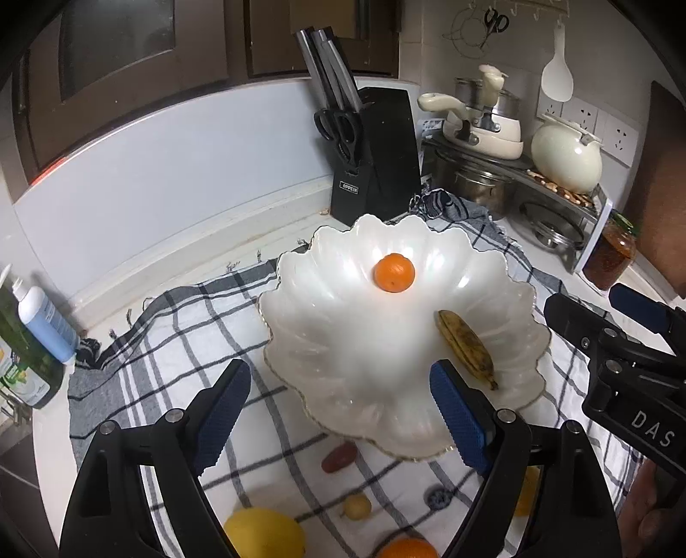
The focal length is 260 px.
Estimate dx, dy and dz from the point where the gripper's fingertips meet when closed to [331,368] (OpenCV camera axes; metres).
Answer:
(-0.008, 0.040, 0.119)

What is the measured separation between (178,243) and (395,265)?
321mm

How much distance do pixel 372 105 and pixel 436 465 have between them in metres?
0.42

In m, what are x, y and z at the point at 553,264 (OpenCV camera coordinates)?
(0.411, -0.053, 0.384)

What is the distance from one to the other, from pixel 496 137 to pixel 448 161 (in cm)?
11.4

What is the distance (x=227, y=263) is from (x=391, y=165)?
29.8cm

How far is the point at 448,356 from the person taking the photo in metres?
0.26

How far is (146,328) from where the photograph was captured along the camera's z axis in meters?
0.28

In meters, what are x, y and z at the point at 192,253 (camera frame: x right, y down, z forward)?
(-0.231, -0.060, 0.366)

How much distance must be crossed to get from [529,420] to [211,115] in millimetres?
539

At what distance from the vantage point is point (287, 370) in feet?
0.66

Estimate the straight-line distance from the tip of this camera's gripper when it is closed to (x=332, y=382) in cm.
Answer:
11.7

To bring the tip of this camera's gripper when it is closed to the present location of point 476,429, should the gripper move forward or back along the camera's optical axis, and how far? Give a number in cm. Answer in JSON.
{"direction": "back", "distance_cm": 6.5}

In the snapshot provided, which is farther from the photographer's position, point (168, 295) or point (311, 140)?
point (311, 140)

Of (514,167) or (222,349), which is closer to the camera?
(222,349)

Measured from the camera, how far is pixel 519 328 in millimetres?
234

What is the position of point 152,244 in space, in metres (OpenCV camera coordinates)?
(-0.286, -0.072, 0.326)

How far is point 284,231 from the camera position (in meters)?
0.44

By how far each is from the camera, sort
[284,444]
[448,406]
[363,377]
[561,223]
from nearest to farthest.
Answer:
[448,406] < [284,444] < [363,377] < [561,223]

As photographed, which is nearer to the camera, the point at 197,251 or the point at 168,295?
the point at 168,295

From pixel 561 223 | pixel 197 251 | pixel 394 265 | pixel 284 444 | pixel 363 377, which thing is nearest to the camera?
pixel 284 444

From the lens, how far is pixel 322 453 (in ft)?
0.66

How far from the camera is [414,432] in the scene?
196 mm

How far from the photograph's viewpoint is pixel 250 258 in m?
0.39

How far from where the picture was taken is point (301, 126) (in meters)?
0.37

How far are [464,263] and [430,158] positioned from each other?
0.30m

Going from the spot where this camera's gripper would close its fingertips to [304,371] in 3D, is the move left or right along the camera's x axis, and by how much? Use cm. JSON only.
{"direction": "left", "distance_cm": 3.0}
